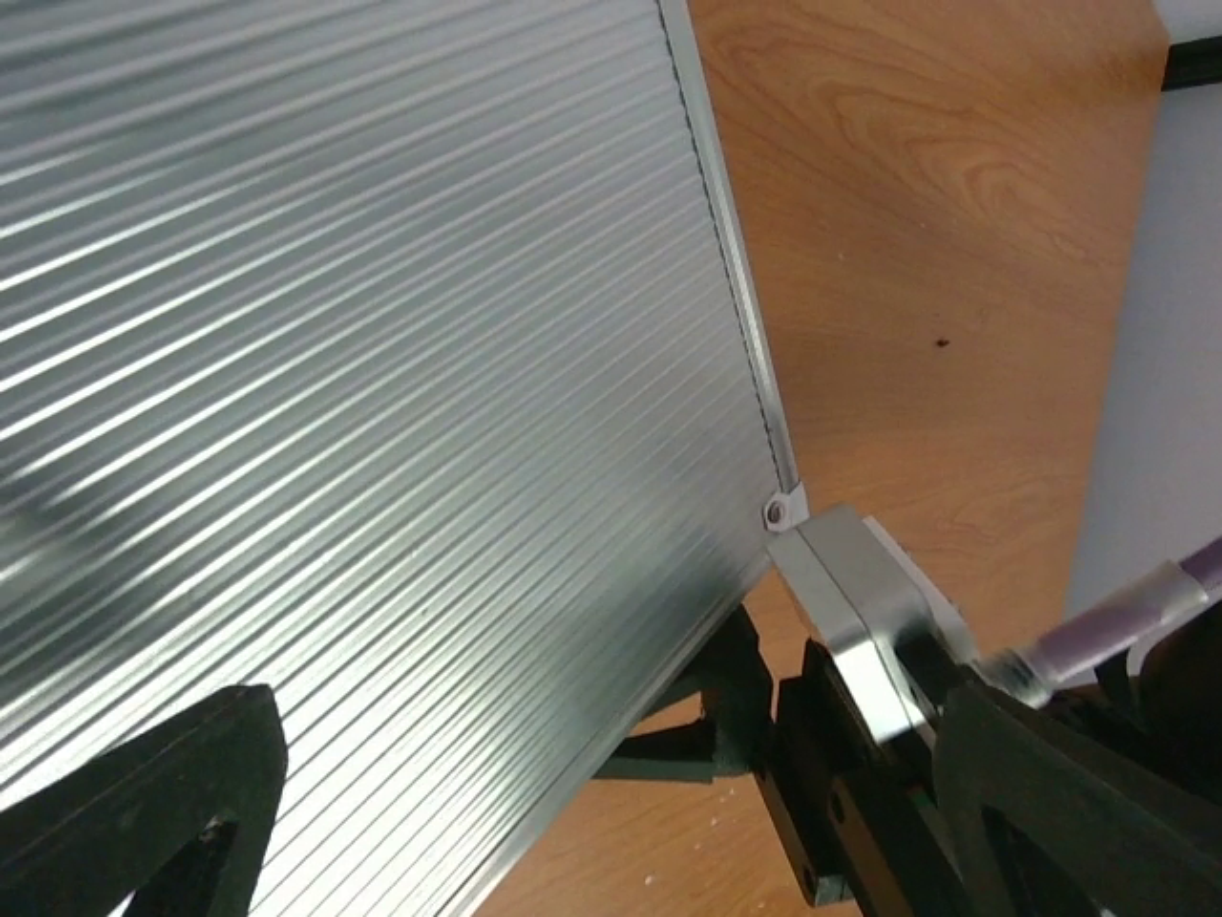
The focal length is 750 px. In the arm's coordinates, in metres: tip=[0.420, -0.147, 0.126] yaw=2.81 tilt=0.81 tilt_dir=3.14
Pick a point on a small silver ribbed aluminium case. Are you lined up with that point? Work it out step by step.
Small silver ribbed aluminium case: pixel (392, 425)
Going straight down, the gripper lands at: (408, 619)
Offset right in the picture: about -0.002 m
Offset up in the picture: about 0.035 m
Picture right, in the arm's axes = (cos(yaw), sin(yaw)) = (cos(2.81), sin(2.81)) = (-0.946, 0.326)
Picture up, in the arm's axes = (-sin(yaw), cos(yaw)) = (-0.326, -0.946)
Move = offset right * picture right + offset up * picture up = -0.002 * (-0.946, 0.326) + 0.035 * (-0.326, -0.946) = (-0.010, -0.034) m
Goal = tip + move = (0.420, -0.147) + (-0.010, -0.034) = (0.410, -0.181) m
Distance to move = sqrt((-0.010)^2 + (-0.034)^2) = 0.035 m
Lined up (within 0.02 m)? 0.035 >= 0.02, so no
